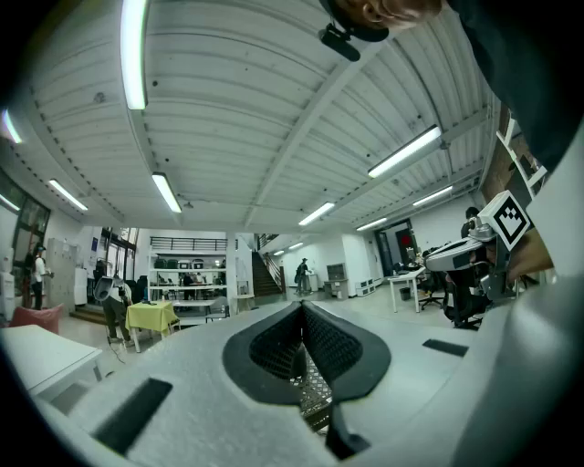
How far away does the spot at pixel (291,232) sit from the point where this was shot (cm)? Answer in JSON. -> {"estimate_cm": 498}
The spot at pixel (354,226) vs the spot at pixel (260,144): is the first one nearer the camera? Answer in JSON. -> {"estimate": false}
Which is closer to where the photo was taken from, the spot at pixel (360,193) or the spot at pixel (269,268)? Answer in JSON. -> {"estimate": "spot at pixel (360,193)"}
